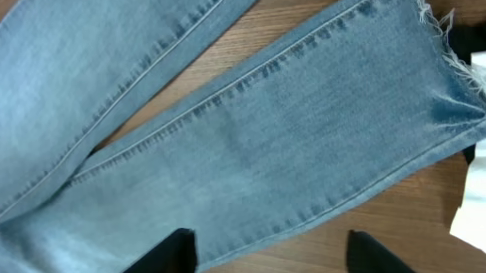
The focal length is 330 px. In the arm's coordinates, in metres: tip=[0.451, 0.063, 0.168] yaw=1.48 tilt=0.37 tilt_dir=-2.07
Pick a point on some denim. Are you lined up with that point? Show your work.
Denim: at (348, 106)
Where the gripper would land: (348, 111)
Error right in the picture ≈ 0.001 m
Error up in the picture ≈ 0.003 m
Picture right, in the arm's axes = (cos(yaw), sin(yaw)) = (cos(1.48), sin(1.48)) = (0.091, 0.996)
Picture up, in the arm's axes = (-sin(yaw), cos(yaw)) = (-0.996, 0.091)
Move = error right · picture right + error up · picture up = 0.001 · (0.091, 0.996) + 0.003 · (-0.996, 0.091) = (-0.003, 0.001) m
New position = tip + move = (0.451, 0.063) + (-0.003, 0.001) = (0.448, 0.064) m
Length of the move = √((-0.003)² + 0.001²) = 0.003 m
Lined up (within 0.02 m)? 0.003 < 0.02, so yes
